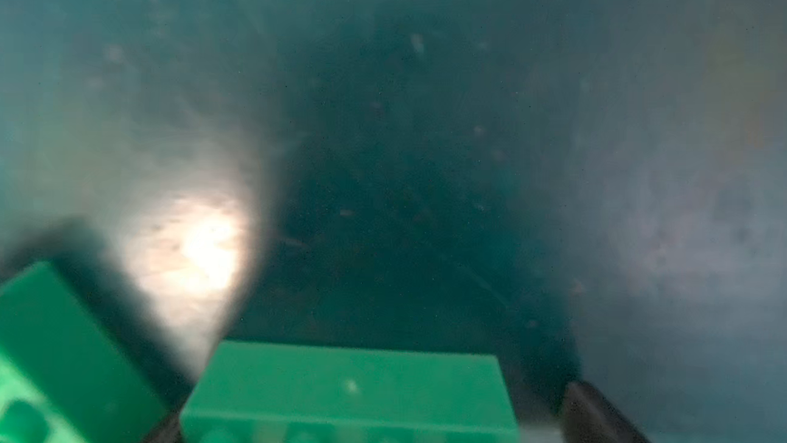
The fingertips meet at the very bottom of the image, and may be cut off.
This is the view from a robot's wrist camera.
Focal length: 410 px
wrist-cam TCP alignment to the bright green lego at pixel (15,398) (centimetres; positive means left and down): +7, -2
